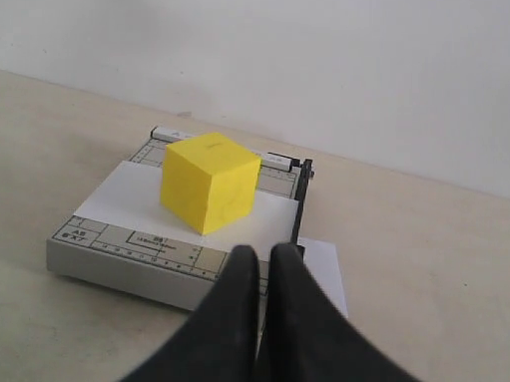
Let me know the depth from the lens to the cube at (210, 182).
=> around 39.6 centimeters
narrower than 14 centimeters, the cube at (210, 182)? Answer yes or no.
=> yes
